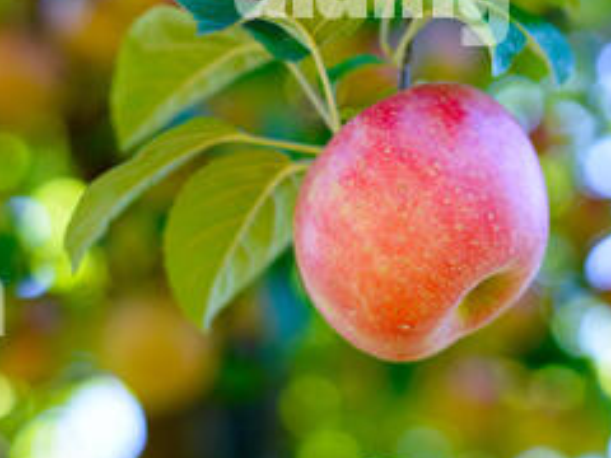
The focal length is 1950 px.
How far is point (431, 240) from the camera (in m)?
0.52
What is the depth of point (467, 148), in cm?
52.9
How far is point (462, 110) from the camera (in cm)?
53.8
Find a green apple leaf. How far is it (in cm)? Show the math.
Position in the image: (141, 179)
Opposite edges: (64, 240), (217, 120)
Size in the image = sqrt((217 - 64)^2 + (240 - 120)^2) = 194 px
Real size: about 5.6 cm
Distance from the camera = focal length * real size / size in the image = 1950 * 5.6 / 194 = 56.3 cm
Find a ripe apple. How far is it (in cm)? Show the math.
Position in the image: (421, 222)
Opposite edges: (352, 342), (492, 100)
Size in the image = sqrt((492 - 352)^2 + (342 - 100)^2) = 280 px
Real size: about 7.6 cm
Distance from the camera = focal length * real size / size in the image = 1950 * 7.6 / 280 = 52.9 cm
